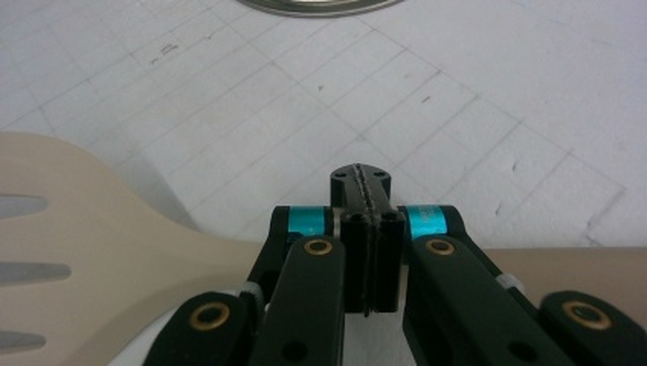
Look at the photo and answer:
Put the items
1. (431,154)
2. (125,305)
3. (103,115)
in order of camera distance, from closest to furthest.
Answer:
(125,305) → (431,154) → (103,115)

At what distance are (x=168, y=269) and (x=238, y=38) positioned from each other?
11.8 cm

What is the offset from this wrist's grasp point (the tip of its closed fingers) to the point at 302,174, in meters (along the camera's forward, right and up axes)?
(0.012, -0.017, 0.009)

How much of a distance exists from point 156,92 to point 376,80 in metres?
0.100

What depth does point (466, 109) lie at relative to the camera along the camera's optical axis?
132mm

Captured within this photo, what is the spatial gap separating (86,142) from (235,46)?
0.080 meters

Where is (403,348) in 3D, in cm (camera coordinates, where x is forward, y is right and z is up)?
(9.5, 2.3, -4.8)

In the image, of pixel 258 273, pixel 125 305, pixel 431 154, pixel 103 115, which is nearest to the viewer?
pixel 258 273

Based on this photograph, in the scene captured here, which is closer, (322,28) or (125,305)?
(125,305)

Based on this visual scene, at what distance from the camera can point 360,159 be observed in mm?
126

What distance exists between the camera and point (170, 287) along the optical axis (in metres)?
0.094

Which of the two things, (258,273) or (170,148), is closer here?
(258,273)

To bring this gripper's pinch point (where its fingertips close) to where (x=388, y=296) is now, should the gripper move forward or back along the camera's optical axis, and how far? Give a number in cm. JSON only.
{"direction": "back", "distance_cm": 3.5}

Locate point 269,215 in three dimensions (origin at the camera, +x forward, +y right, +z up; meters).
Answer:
(0.118, -0.019, -0.012)

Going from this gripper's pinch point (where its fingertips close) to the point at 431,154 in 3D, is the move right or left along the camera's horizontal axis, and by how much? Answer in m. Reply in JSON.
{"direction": "right", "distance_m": 0.031}

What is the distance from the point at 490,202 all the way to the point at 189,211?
10.7 centimetres

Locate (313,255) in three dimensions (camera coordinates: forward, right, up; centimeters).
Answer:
(6.5, -0.2, -1.4)

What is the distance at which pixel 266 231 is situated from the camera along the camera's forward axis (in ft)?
0.376

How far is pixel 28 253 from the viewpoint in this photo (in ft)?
0.334

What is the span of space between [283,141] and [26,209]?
9.5 centimetres

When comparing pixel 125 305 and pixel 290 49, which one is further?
pixel 290 49

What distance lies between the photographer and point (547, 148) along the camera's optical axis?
121 mm

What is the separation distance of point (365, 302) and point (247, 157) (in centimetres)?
7.6

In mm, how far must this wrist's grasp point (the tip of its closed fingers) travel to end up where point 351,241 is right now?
39

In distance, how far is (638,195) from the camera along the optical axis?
110 mm

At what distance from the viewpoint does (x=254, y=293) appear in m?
0.064

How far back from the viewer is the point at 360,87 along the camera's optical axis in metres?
0.142
